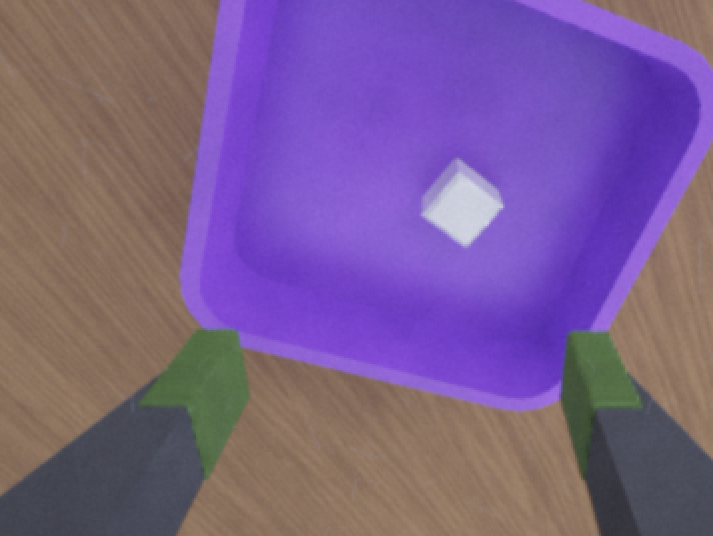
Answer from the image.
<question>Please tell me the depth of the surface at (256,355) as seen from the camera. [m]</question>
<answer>Roughly 0.239 m.</answer>
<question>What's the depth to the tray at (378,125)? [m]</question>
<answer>Roughly 0.187 m.</answer>
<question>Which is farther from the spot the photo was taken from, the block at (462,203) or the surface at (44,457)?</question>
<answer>The surface at (44,457).</answer>
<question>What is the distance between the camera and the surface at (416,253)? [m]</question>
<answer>Roughly 0.206 m.</answer>
